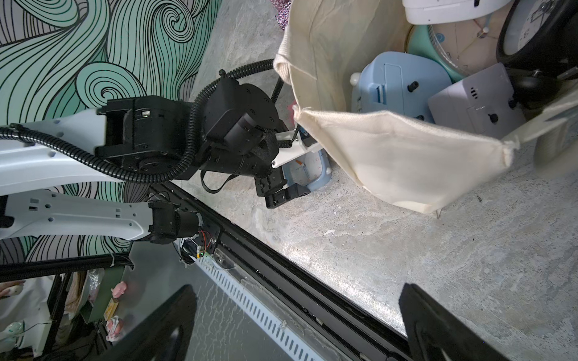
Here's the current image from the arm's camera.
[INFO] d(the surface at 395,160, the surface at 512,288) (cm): 27
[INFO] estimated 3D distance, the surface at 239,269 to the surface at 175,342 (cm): 41
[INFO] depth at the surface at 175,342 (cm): 9
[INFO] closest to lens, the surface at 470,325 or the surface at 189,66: surface at 470,325
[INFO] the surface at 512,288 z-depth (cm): 26
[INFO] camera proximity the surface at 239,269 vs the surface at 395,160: surface at 395,160
